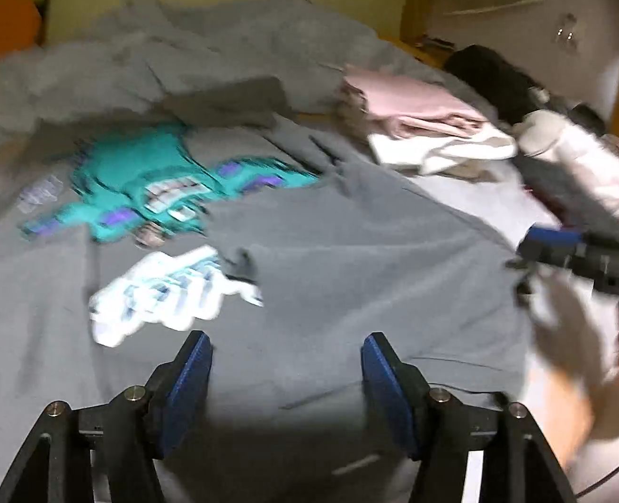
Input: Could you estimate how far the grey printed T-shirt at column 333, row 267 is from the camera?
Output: 17 centimetres
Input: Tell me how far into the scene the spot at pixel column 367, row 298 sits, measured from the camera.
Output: 16 centimetres
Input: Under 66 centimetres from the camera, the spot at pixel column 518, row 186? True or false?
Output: true
